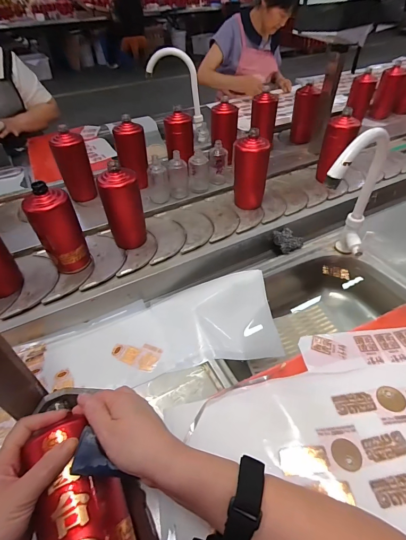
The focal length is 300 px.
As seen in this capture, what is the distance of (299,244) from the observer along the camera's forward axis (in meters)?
0.734

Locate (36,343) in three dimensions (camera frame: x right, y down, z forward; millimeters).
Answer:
(-315, 141, 575)

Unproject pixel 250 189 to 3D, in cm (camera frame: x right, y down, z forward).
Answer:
(12.2, -20.7, 77.8)

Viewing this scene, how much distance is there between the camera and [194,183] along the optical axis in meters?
0.839

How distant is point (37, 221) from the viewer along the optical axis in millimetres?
550

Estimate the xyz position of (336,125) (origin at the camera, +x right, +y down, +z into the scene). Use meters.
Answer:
(0.351, -0.379, 0.796)

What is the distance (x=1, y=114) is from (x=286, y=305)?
1.182m

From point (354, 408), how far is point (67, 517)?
0.384 m

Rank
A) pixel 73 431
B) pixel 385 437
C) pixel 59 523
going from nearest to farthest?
pixel 59 523, pixel 73 431, pixel 385 437

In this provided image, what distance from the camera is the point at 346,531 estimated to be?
248 mm

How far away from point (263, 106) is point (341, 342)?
789 mm

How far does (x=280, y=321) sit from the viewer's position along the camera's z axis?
2.358ft

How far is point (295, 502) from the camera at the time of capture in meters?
0.258

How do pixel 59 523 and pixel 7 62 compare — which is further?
pixel 7 62

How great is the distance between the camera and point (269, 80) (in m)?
1.642

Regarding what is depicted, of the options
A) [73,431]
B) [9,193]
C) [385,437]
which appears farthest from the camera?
[9,193]

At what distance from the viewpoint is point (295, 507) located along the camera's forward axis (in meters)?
0.256

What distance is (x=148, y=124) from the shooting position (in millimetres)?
1305

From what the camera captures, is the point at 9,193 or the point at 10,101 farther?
the point at 10,101

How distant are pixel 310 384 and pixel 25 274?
0.581 meters

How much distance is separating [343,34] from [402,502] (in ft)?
3.046

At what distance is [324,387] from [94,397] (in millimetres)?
332

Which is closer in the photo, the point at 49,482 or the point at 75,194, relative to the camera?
the point at 49,482
